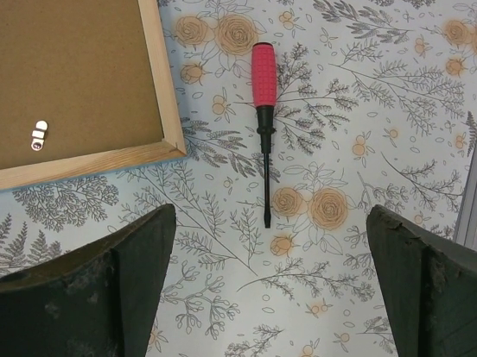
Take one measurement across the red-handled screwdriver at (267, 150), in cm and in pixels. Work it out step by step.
Physical span ≈ 15.5 cm
Opposite edges: (262, 42), (271, 219)
Span in pixels = sqrt((271 - 262)^2 + (219 - 42)^2) = 177 px
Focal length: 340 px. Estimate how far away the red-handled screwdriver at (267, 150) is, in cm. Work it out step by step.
Distance from the camera = focal length * physical span / span in pixels = 340 * 15.5 / 177 = 29.8 cm
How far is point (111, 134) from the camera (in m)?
0.278
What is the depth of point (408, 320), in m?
0.106
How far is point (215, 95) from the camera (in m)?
0.302
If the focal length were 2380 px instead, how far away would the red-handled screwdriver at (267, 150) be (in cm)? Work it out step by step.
Distance from the camera = focal length * physical span / span in pixels = 2380 * 15.5 / 177 = 208.4 cm
